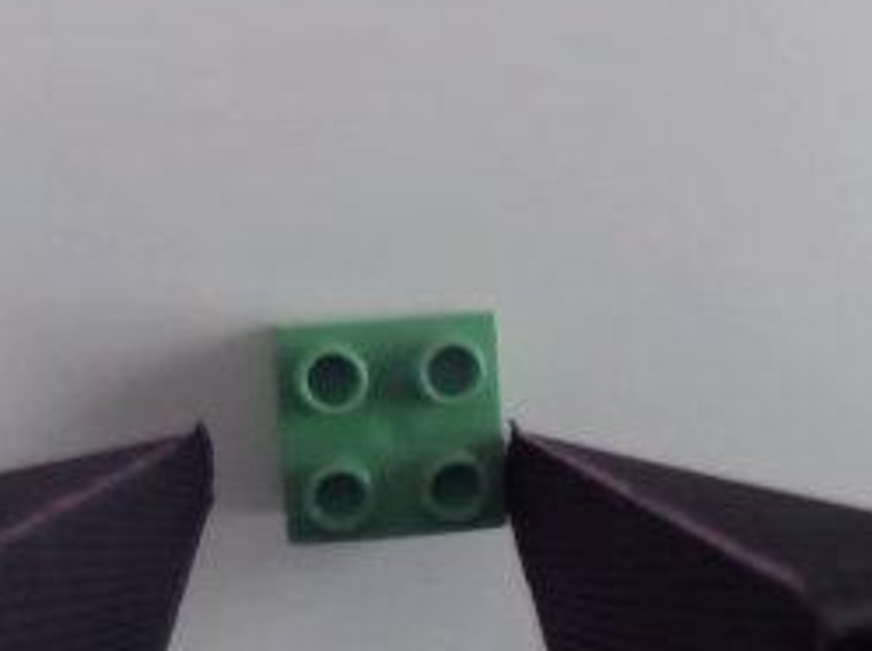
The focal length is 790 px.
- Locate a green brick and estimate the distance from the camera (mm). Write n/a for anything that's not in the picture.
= (390, 421), 102 millimeters
